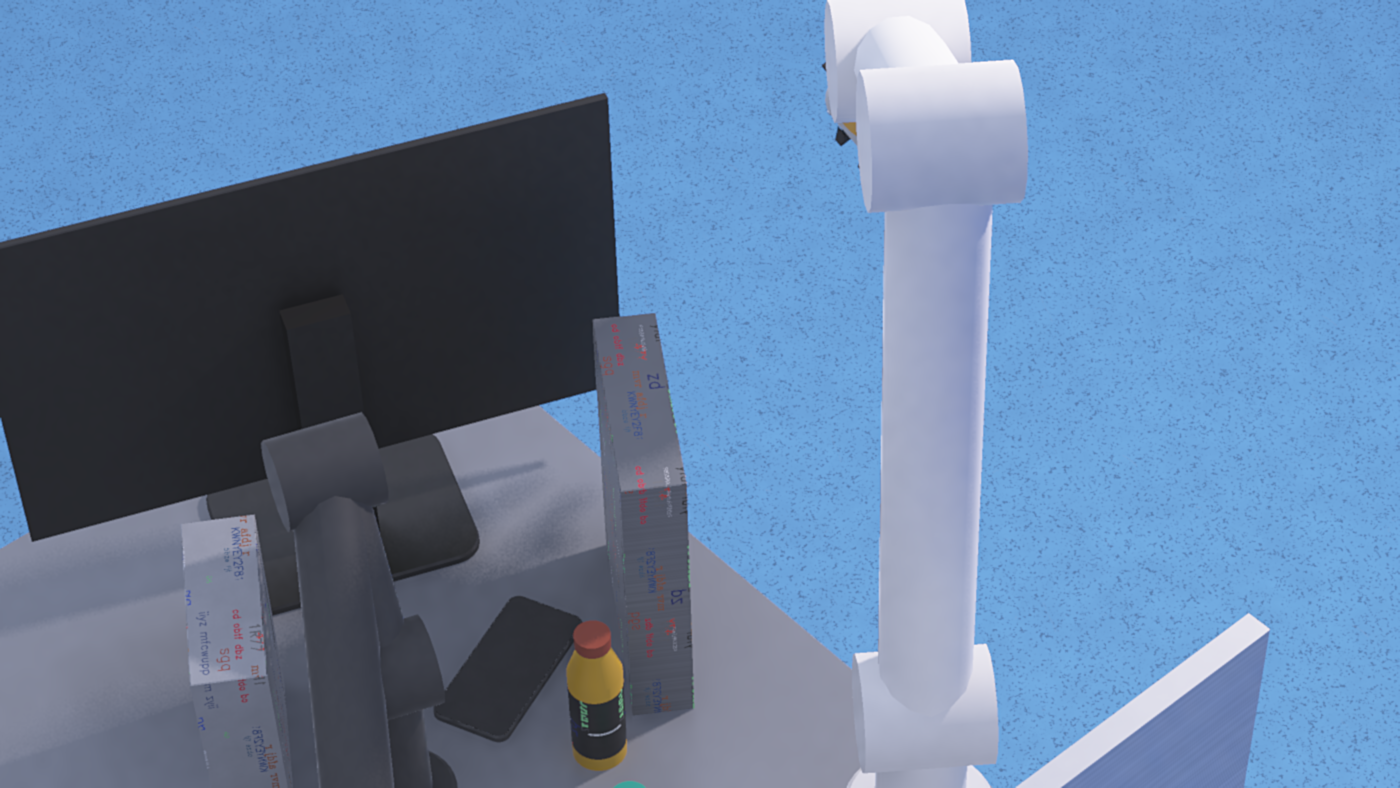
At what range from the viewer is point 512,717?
268.0 cm

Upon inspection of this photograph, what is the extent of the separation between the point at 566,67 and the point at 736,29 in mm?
262

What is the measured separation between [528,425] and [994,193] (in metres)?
0.917

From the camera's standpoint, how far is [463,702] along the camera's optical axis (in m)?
2.693

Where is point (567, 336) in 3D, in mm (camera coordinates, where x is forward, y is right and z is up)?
(2785, -116, 51)

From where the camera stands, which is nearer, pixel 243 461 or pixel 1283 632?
pixel 243 461

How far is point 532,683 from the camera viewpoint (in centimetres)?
270.6

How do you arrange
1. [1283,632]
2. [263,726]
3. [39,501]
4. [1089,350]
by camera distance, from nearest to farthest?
[263,726], [39,501], [1283,632], [1089,350]

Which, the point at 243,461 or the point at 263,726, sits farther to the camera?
the point at 243,461

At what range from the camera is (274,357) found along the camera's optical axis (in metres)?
2.680

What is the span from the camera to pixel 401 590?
2795mm

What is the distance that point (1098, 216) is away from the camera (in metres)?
4.371

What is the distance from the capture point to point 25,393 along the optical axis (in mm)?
2610

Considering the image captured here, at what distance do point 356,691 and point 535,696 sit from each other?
301 mm

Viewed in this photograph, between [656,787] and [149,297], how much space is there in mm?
581

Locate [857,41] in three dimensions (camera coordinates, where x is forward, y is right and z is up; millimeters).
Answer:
(2416, 120, 269)

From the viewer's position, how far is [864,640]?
3.840 m
